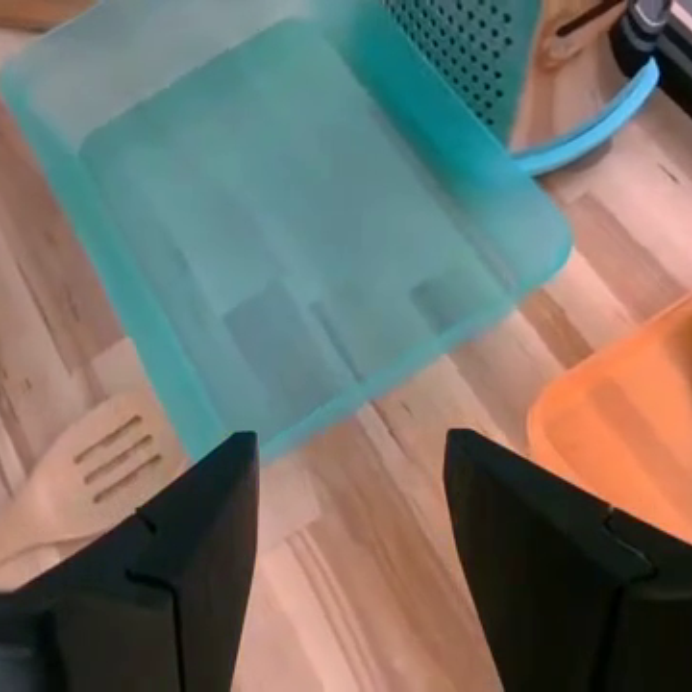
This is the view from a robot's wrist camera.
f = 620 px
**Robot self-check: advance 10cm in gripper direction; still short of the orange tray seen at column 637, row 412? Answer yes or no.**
Yes.

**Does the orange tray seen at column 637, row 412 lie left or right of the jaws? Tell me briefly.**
From what I can see, right.

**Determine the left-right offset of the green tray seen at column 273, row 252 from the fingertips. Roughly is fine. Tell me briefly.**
3cm to the left.

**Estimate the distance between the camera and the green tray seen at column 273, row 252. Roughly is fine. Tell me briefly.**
Roughly 35cm.

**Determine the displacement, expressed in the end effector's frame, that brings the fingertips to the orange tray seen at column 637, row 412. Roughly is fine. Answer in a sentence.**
The gripper should go 15cm to the right, 8cm down and 17cm forward.

